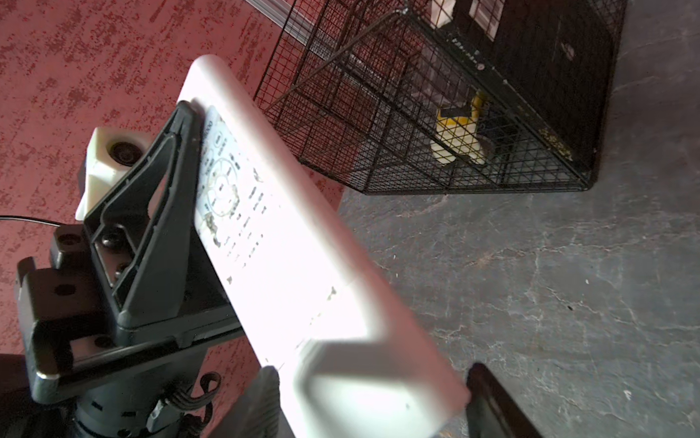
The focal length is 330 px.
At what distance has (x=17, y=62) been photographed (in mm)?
513

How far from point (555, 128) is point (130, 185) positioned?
0.300 m

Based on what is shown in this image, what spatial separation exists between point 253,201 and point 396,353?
67 millimetres

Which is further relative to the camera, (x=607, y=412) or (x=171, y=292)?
(x=607, y=412)

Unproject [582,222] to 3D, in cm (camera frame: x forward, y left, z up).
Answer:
(30.0, -21.6, -0.2)

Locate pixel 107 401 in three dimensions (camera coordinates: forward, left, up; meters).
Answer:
(0.167, 0.111, -0.078)

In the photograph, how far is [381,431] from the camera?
3.49 inches

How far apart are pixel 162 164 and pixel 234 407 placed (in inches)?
4.21

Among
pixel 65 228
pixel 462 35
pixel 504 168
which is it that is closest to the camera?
pixel 65 228

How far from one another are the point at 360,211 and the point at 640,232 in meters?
0.435

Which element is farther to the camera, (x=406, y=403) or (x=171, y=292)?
(x=171, y=292)

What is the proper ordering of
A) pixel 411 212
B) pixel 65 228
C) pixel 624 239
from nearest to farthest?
pixel 65 228 → pixel 624 239 → pixel 411 212

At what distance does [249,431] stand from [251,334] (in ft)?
0.142

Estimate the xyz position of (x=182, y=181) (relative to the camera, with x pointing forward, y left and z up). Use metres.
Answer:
(0.135, 0.066, 0.014)

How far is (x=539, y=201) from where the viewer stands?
342mm

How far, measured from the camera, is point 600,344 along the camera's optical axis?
0.850 ft

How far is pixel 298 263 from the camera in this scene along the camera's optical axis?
0.344ft

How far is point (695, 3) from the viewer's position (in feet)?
0.908

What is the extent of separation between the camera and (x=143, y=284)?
0.437ft

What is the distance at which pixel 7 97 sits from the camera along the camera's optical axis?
0.512m

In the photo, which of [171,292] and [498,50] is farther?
[498,50]

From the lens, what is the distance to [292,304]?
0.107m

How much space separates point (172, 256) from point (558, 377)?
0.985ft
